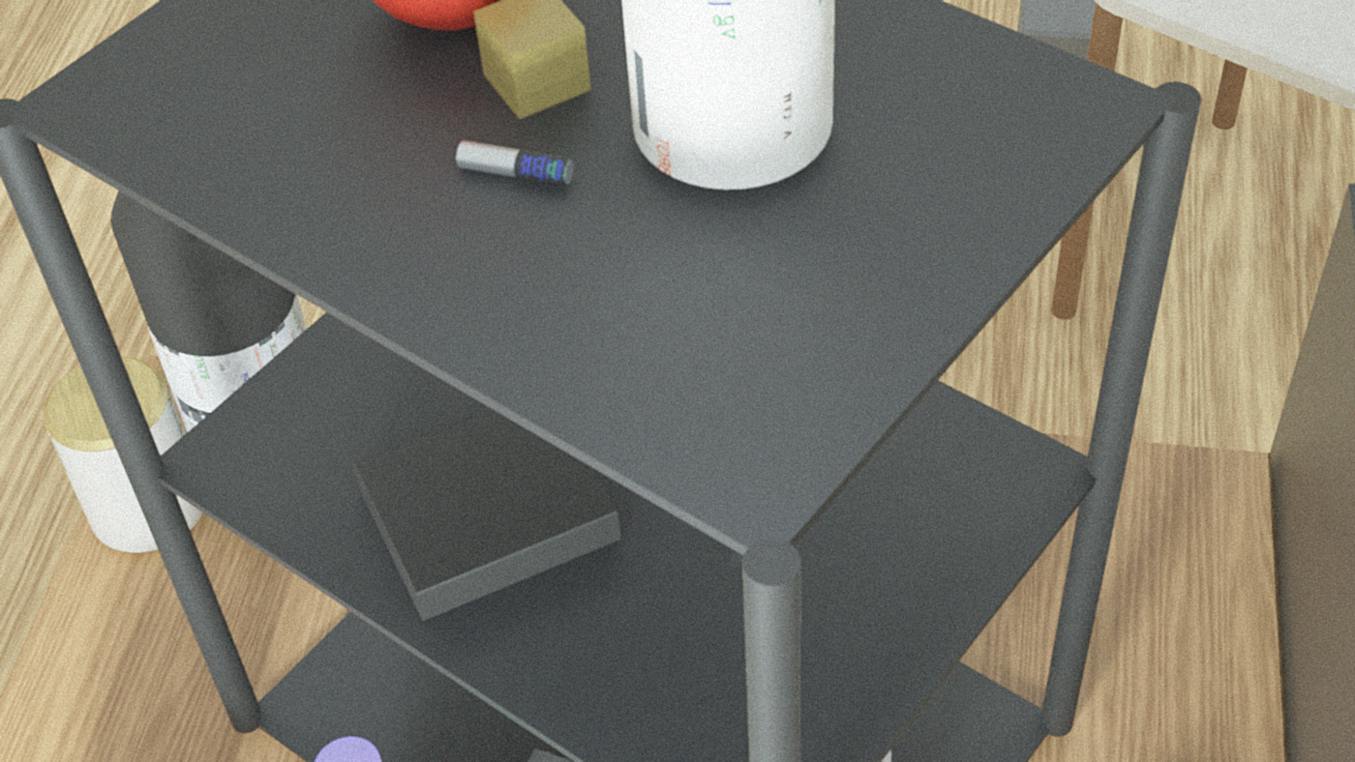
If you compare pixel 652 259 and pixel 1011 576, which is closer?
pixel 652 259

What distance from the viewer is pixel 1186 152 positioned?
2.535ft

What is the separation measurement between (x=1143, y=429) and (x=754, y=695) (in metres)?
1.46

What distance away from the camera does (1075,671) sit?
105.8 centimetres

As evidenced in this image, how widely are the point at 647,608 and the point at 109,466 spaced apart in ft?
1.37

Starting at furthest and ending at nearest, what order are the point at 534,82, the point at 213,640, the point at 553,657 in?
the point at 213,640 → the point at 553,657 → the point at 534,82

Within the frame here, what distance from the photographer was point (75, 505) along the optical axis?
6.758 ft

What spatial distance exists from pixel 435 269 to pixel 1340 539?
0.54 m

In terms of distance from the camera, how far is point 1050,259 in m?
2.23

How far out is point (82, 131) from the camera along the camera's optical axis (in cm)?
77.7

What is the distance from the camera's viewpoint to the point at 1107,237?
2.25 metres

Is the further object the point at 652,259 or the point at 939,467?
the point at 939,467

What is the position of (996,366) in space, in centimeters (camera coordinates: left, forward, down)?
(-34.7, 212.6, -1.5)

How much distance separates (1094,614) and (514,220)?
441 mm

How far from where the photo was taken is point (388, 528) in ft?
2.96

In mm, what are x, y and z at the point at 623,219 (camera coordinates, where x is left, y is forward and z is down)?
(20, 730, -60)

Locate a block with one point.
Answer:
(532,53)

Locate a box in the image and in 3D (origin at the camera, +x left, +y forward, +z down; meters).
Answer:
(482, 509), at (0.091, 0.909, 0.060)

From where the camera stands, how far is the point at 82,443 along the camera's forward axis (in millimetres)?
1143
